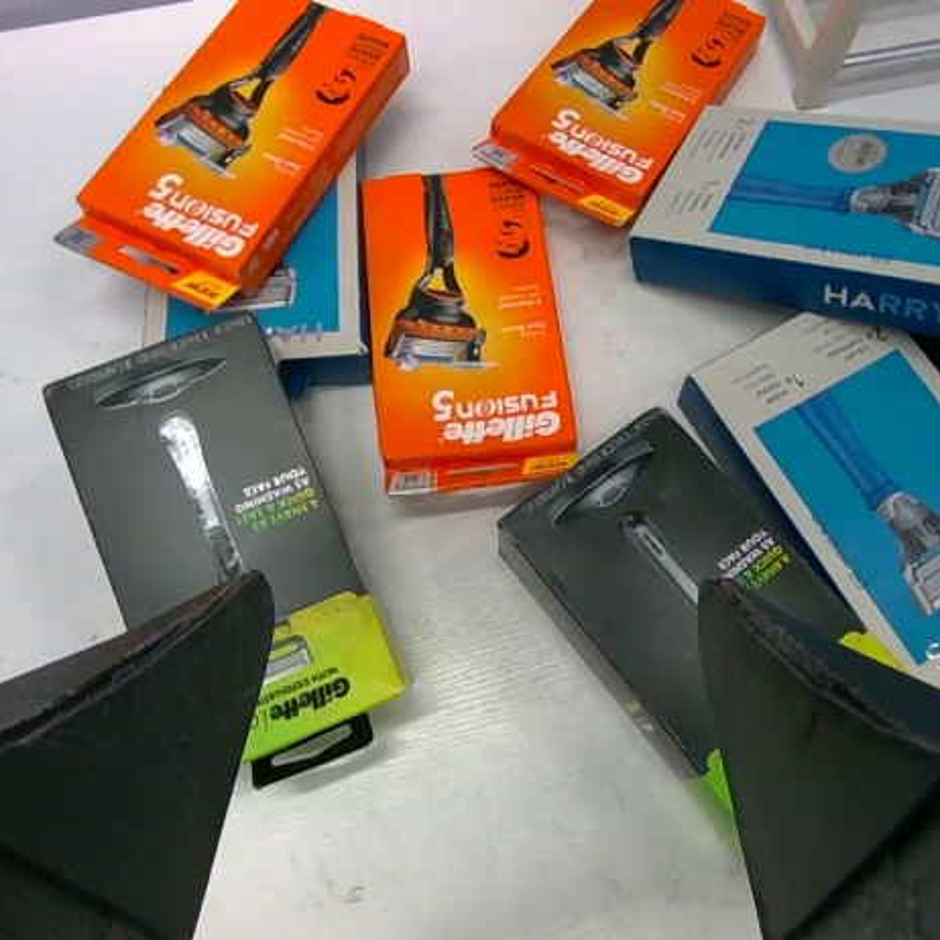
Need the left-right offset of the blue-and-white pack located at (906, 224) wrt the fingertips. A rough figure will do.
19 cm right
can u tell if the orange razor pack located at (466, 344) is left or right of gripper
Left
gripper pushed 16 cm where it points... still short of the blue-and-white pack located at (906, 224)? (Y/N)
Y
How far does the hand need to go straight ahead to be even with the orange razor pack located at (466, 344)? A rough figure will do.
24 cm
